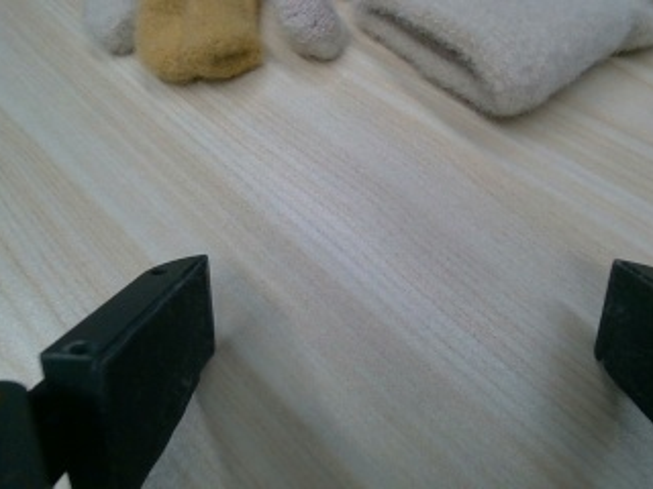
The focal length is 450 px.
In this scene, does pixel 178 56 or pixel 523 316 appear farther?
pixel 178 56

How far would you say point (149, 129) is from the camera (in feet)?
0.44

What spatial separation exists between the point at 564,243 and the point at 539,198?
0.046 ft

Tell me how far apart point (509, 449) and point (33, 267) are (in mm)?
119

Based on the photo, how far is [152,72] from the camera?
14.7 cm

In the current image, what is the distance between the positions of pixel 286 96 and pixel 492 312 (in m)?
0.09

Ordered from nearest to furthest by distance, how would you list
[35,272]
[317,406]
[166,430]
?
[166,430] → [317,406] → [35,272]

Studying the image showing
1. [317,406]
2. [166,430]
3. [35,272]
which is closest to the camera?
[166,430]

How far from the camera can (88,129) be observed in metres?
0.14

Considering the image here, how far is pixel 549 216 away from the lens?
112 mm

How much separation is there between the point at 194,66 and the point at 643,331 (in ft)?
0.43

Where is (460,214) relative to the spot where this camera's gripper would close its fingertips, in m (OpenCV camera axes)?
(0.018, -0.014, 0.003)

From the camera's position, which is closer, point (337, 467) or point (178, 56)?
point (337, 467)

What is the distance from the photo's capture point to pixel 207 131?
5.25 inches

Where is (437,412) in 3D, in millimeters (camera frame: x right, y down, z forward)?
(24, 36, 92)

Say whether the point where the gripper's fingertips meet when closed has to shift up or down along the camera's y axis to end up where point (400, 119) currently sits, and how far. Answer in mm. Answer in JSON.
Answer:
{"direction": "up", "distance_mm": 44}

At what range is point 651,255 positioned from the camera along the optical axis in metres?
0.10

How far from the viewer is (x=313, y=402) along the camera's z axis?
0.10 meters

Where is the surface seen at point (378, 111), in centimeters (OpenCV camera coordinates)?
(1.6, -4.0, 13.3)

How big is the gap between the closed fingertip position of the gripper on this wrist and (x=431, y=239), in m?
0.01

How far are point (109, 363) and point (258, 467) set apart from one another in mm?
47

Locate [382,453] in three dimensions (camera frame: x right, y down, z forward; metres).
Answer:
(0.012, 0.043, 0.089)

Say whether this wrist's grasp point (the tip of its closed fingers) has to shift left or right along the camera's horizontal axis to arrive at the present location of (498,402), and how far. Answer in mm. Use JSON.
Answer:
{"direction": "right", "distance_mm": 19}

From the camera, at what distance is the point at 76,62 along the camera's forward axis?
151 mm

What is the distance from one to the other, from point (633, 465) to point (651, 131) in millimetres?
94

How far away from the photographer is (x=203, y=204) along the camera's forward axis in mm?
121

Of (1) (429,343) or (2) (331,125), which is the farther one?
(2) (331,125)
